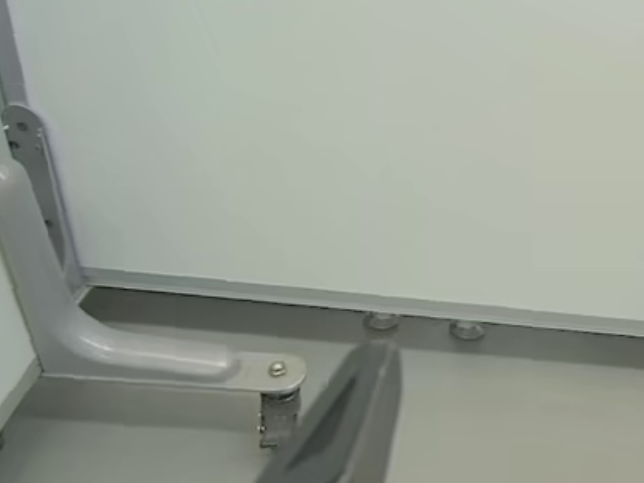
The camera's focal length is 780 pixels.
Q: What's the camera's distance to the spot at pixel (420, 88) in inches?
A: The camera is 25.9 inches from the spot at pixel (420, 88).
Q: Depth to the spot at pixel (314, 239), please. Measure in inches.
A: 29.7 inches from the camera.
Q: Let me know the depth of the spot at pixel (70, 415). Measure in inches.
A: The depth is 30.3 inches.
